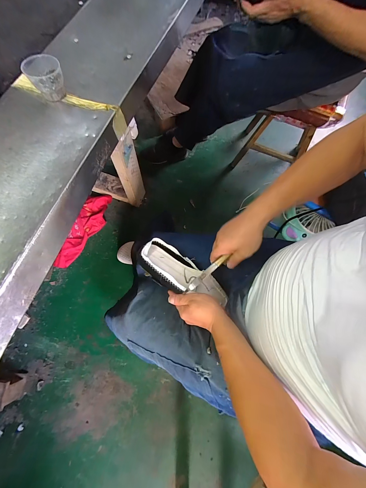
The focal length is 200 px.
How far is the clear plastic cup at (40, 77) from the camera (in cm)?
39.1
